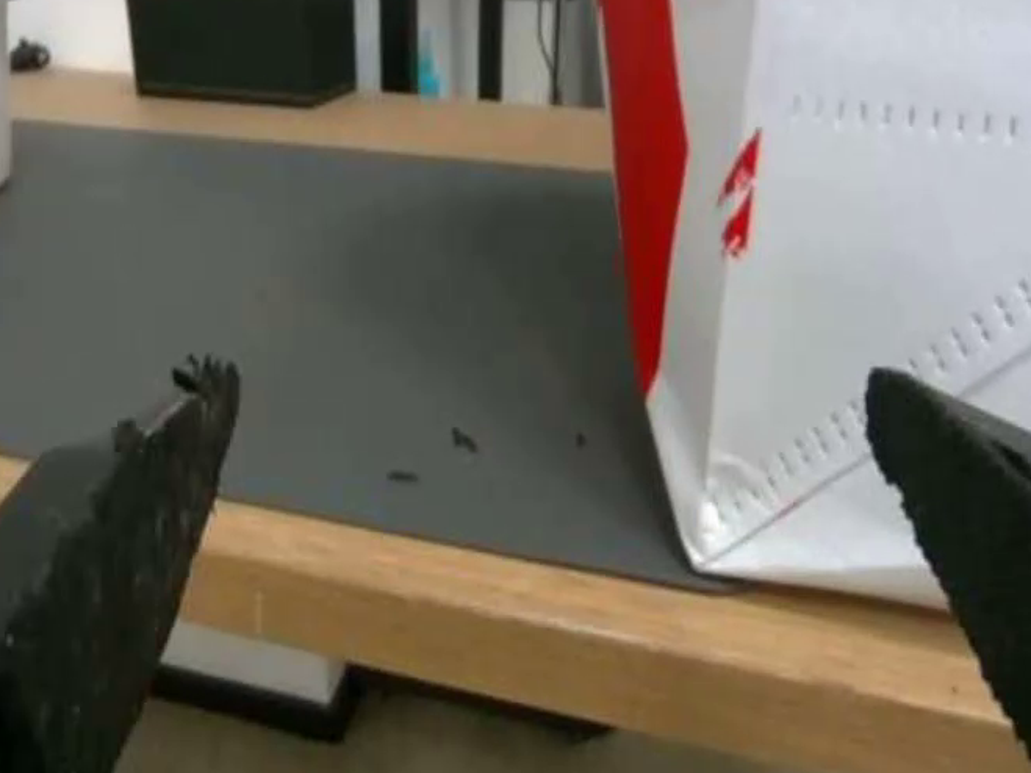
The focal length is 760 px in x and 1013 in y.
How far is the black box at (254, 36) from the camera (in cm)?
77.0
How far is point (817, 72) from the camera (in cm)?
18.4
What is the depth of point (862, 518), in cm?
20.9
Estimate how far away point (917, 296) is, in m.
0.190
